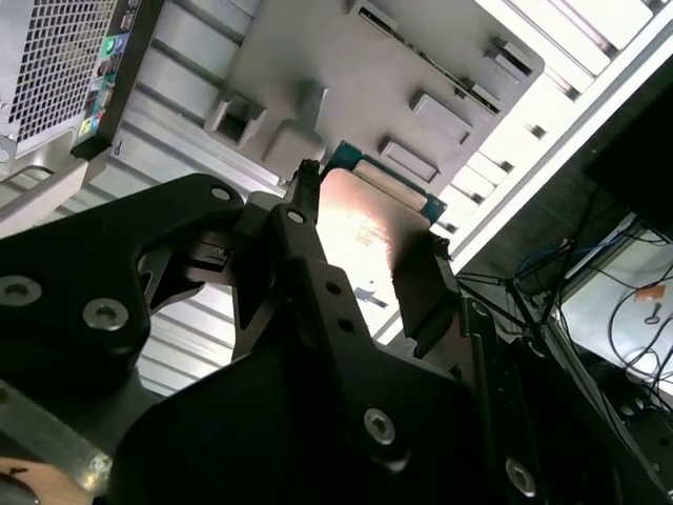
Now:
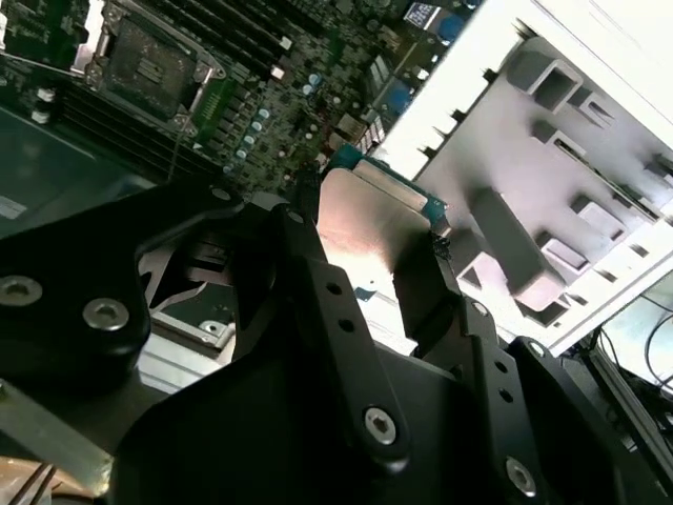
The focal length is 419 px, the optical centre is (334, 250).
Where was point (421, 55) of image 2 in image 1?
out of view
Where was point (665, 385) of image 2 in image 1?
[630, 367]
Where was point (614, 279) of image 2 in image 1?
[481, 200]
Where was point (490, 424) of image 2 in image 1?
on the gripper
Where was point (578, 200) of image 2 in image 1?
[416, 96]
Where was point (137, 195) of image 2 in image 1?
on the gripper
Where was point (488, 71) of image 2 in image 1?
out of view
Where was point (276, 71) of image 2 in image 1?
out of view
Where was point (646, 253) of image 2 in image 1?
[511, 167]
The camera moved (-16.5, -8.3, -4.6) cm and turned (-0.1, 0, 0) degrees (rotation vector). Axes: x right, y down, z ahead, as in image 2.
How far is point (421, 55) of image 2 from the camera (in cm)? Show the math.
Same point in image 1: out of view, so can't triangulate
Depth ≈ 22.1 cm
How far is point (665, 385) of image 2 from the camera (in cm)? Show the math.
Same point in image 1: (630, 367)
Lens distortion: small
Corrected for the turn = (630, 367) rotated by (0.1, 0, 0) degrees = (630, 366)
Shift in x = 630 − 665 = -35 px
Pixels from centre = 630 − 334 = 296 px
Depth = (focal length × move right − pixels from centre × move ahead) / shift = (419 × (-16.5) − 296 × (-4.6)) / (-35) = (-6913.5 − (-1361.6)) / (-35) = -5551.9 / (-35) = 158.6 cm
